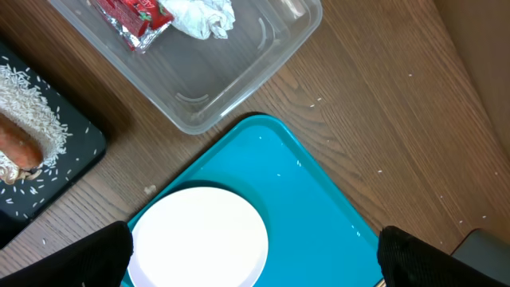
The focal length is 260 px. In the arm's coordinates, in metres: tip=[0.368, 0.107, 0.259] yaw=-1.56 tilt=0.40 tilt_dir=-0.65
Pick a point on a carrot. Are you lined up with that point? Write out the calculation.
Carrot: pixel (20, 148)
Spot straight below the gripper: (206, 143)
Gap right in the image: about -0.199 m
Gap up in the image: about 0.001 m
Image right, in the arm's axes = (cos(yaw), sin(yaw)) = (cos(-1.56), sin(-1.56)) = (0.011, -1.000)
Image up, in the arm's axes = (-sin(yaw), cos(yaw)) = (1.000, 0.011)
Move = gap right * image right + gap up * image up = -0.199 * (0.011, -1.000) + 0.001 * (1.000, 0.011) = (-0.001, 0.199) m
New position = tip + move = (0.368, 0.107) + (-0.001, 0.199) = (0.367, 0.306) m
Length of the move = sqrt((-0.001)^2 + 0.199^2) = 0.199 m
Lined up (within 0.02 m)? 0.199 >= 0.02, so no
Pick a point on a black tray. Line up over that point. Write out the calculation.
Black tray: pixel (85, 144)
Spot straight below the gripper: (206, 143)
Gap right in the image: about -0.139 m
Gap up in the image: about 0.004 m
Image right, in the arm's axes = (cos(yaw), sin(yaw)) = (cos(-1.56), sin(-1.56)) = (0.011, -1.000)
Image up, in the arm's axes = (-sin(yaw), cos(yaw)) = (1.000, 0.011)
Move = gap right * image right + gap up * image up = -0.139 * (0.011, -1.000) + 0.004 * (1.000, 0.011) = (0.002, 0.139) m
New position = tip + move = (0.368, 0.107) + (0.002, 0.139) = (0.370, 0.246) m
Length of the move = sqrt(0.002^2 + 0.139^2) = 0.139 m
Lined up before moving (within 0.02 m)? 0.139 >= 0.02, so no
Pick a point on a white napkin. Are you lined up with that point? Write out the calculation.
White napkin: pixel (204, 16)
Spot straight below the gripper: (206, 143)
Gap right in the image: about -0.002 m
Gap up in the image: about 0.145 m
Image right, in the arm's axes = (cos(yaw), sin(yaw)) = (cos(-1.56), sin(-1.56)) = (0.011, -1.000)
Image up, in the arm's axes = (-sin(yaw), cos(yaw)) = (1.000, 0.011)
Move = gap right * image right + gap up * image up = -0.002 * (0.011, -1.000) + 0.145 * (1.000, 0.011) = (0.145, 0.004) m
New position = tip + move = (0.368, 0.107) + (0.145, 0.004) = (0.513, 0.111) m
Length of the move = sqrt(0.145^2 + 0.004^2) = 0.145 m
Lined up (within 0.02 m)? 0.145 >= 0.02, so no
